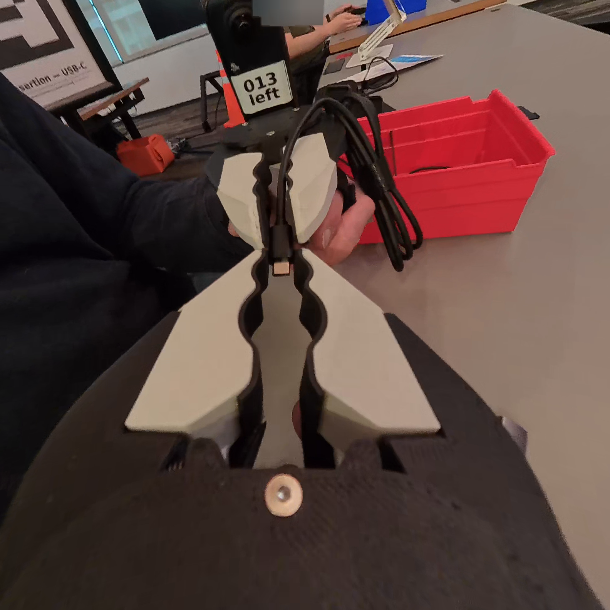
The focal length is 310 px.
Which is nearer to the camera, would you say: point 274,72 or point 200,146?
point 274,72
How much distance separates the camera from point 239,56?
190 mm
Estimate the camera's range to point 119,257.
390 mm
